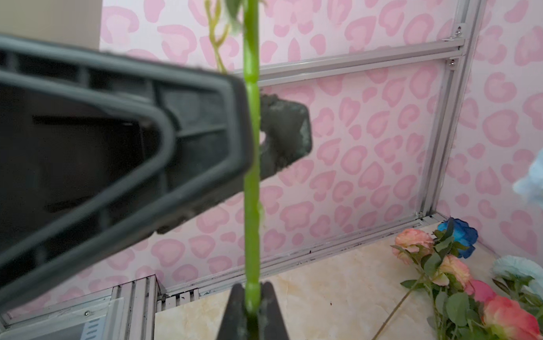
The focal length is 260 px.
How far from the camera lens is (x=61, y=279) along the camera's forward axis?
0.165 ft

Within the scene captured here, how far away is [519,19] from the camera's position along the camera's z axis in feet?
1.659

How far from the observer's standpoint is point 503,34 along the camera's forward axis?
534 mm

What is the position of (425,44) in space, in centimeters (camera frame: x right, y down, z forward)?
(31.0, -24.0, 54.7)

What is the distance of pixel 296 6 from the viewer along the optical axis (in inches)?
18.07

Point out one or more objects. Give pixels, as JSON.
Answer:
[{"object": "stem", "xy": [252, 226]}]

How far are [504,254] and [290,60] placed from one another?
0.605 metres

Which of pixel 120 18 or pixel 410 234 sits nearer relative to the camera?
pixel 120 18

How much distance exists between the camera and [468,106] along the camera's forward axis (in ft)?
2.058

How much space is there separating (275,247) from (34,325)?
1.701 feet

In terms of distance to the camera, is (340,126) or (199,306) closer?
(199,306)

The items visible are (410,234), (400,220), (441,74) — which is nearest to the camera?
(410,234)

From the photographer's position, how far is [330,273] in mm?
591

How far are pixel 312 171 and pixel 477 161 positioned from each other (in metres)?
0.371

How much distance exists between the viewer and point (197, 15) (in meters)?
0.412

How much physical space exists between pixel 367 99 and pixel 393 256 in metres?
0.329

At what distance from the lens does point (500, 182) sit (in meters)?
0.605

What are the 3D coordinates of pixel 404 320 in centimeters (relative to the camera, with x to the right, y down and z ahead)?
(23.0, 24.5, 50.7)
